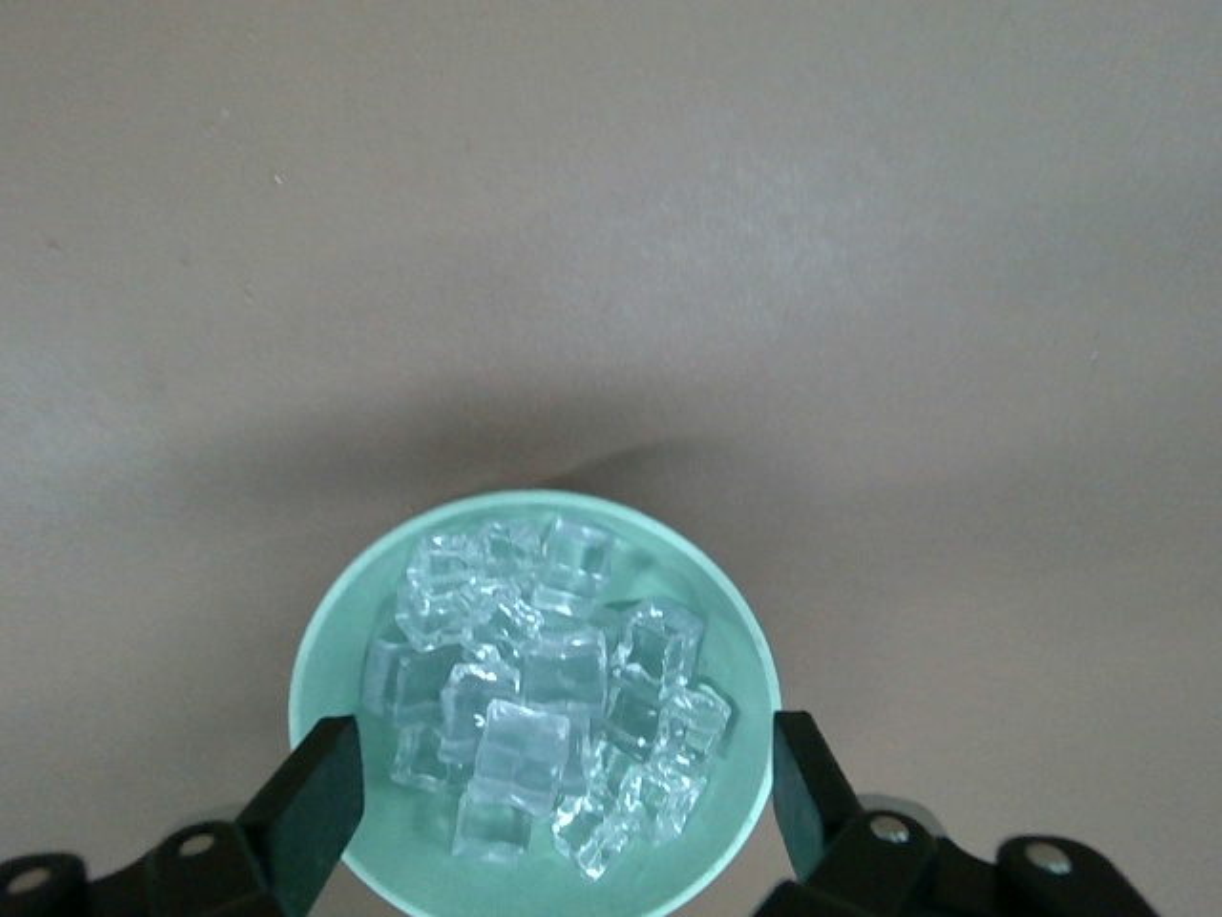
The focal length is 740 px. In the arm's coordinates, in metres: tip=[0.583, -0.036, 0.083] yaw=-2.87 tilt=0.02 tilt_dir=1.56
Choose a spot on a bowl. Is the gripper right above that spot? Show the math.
Bowl: at (401, 858)
Going straight down, the gripper lands at: (581, 614)
Error right in the image ≈ -0.056 m
Error up in the image ≈ -0.070 m
Image right, in the arm's axes = (cos(yaw), sin(yaw)) = (cos(-2.87), sin(-2.87)) = (-0.963, -0.268)
Image up, in the arm's axes = (-sin(yaw), cos(yaw)) = (0.268, -0.963)
Move = error right · image right + error up · image up = -0.056 · (-0.963, -0.268) + (-0.070) · (0.268, -0.963) = (0.035, 0.082) m
Target = tip + move = (0.583, -0.036) + (0.035, 0.082) = (0.618, 0.046) m
Length of the move = √(0.035² + 0.082²) = 0.089 m
Lined up (within 0.02 m)? 0.089 ≥ 0.02, so no
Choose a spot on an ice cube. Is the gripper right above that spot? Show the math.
Ice cube: at (524, 746)
Going straight down, the gripper lands at: (581, 614)
Error right in the image ≈ -0.019 m
Error up in the image ≈ -0.042 m
Image right, in the arm's axes = (cos(yaw), sin(yaw)) = (cos(-2.87), sin(-2.87)) = (-0.963, -0.268)
Image up, in the arm's axes = (-sin(yaw), cos(yaw)) = (0.268, -0.963)
Move = error right · image right + error up · image up = -0.019 · (-0.963, -0.268) + (-0.042) · (0.268, -0.963) = (0.007, 0.046) m
Target = tip + move = (0.583, -0.036) + (0.007, 0.046) = (0.590, 0.010) m
Length of the move = √(0.007² + 0.046²) = 0.047 m
Lined up (within 0.02 m)? 0.047 ≥ 0.02, so no
